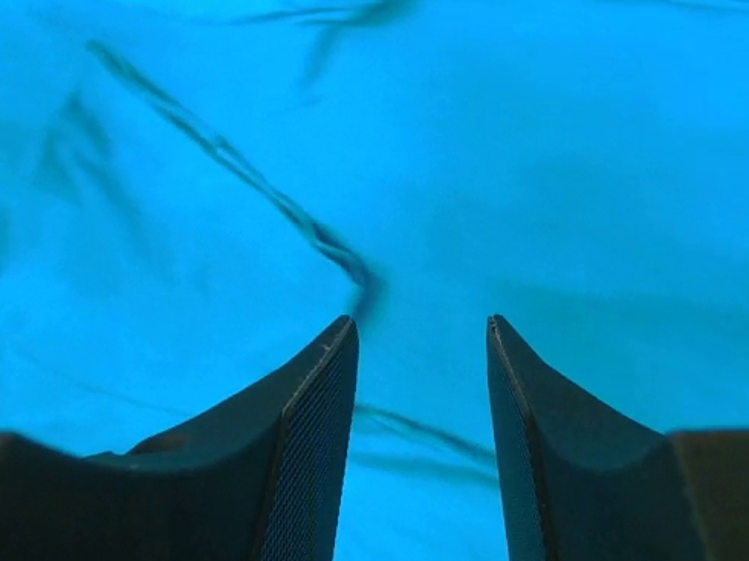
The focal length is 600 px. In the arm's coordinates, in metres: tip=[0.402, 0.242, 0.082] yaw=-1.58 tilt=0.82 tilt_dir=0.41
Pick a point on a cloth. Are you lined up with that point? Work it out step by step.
Cloth: at (219, 94)
Where the gripper would land if lowered vertically: (499, 282)
Gap right in the image ≈ -0.118 m
Gap up in the image ≈ 0.071 m
Image right, in the arm's axes = (cos(yaw), sin(yaw)) = (cos(-1.58), sin(-1.58)) = (-0.009, -1.000)
Image up, in the arm's axes = (-sin(yaw), cos(yaw)) = (1.000, -0.009)
Move = gap right × image right + gap up × image up = -0.118 × (-0.009, -1.000) + 0.071 × (1.000, -0.009) = (0.072, 0.117) m
Target = tip + move = (0.402, 0.242) + (0.072, 0.117) = (0.474, 0.359) m
Distance to move = √(0.072² + 0.117²) = 0.137 m
Lined up (within 0.02 m)? 0.137 ≥ 0.02, so no
